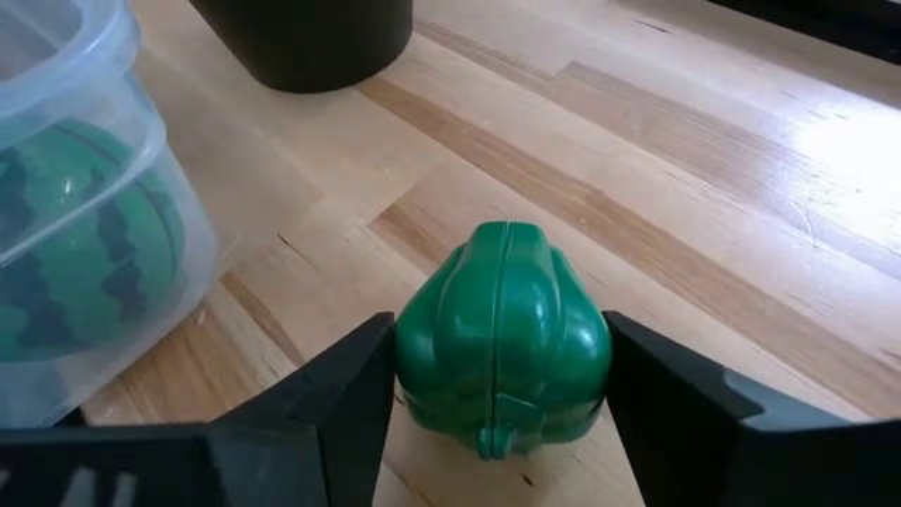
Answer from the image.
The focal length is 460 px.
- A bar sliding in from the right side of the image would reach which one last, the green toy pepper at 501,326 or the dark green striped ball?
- the dark green striped ball
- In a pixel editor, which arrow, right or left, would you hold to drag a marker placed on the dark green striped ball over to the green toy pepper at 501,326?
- right
